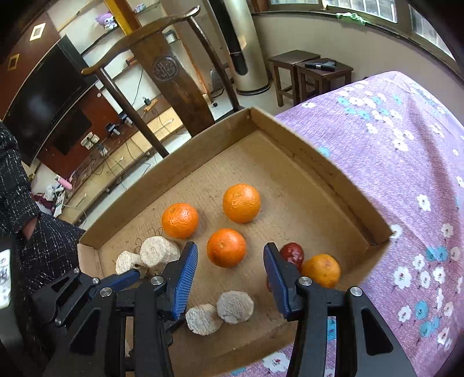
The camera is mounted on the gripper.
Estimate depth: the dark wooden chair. 18.9 inches
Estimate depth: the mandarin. 5.5 inches
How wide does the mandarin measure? 1.3 inches
